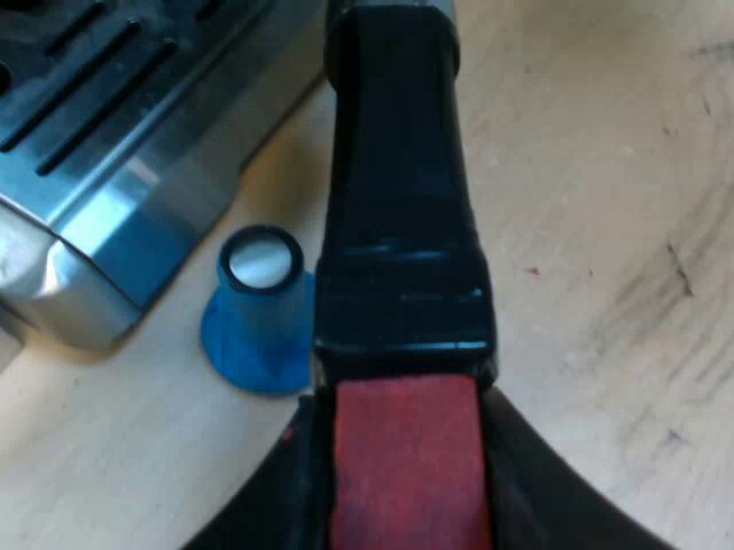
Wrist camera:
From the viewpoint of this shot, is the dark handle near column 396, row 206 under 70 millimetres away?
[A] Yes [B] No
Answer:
[B] No
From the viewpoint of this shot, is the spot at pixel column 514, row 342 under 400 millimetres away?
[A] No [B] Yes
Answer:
[B] Yes
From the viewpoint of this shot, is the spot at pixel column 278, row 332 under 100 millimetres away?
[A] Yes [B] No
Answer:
[B] No
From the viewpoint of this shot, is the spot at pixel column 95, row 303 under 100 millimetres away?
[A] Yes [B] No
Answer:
[B] No
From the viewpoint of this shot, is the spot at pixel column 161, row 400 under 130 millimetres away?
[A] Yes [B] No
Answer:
[B] No
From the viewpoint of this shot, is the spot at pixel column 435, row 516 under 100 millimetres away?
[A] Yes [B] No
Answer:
[A] Yes
